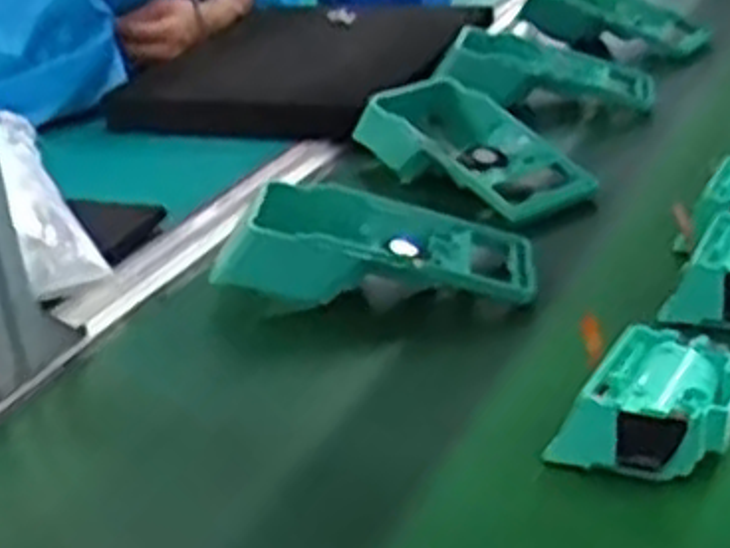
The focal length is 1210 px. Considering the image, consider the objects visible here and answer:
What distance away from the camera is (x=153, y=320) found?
709 mm

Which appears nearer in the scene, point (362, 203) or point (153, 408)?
point (153, 408)

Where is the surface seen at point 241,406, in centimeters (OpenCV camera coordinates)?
(-7.1, 7.6, 70.0)

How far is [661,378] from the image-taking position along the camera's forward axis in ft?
1.863

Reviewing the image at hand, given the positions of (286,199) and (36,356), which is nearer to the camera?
(36,356)

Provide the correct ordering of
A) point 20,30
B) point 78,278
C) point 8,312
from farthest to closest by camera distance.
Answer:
1. point 20,30
2. point 78,278
3. point 8,312

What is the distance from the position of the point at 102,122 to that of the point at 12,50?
95 mm

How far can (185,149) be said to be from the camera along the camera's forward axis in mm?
1034

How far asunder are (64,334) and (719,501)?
36.8cm

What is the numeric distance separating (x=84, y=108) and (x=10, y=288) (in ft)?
1.619

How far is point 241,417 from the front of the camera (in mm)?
696

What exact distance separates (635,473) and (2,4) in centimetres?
74.4

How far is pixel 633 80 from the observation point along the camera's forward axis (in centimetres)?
106.7

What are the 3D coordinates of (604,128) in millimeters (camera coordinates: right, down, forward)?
(212, -128, 1070)

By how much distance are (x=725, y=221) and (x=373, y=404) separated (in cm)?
24.4

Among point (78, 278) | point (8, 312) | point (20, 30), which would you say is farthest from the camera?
point (20, 30)

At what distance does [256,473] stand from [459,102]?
1.238 ft

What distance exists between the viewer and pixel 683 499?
0.533m

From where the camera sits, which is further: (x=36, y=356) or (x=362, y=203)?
(x=362, y=203)

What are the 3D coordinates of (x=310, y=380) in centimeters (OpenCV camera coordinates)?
(-3.1, 6.3, 71.0)

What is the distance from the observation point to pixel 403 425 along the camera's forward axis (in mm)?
598

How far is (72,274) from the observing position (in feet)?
2.362

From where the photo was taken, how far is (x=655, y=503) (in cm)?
53.3
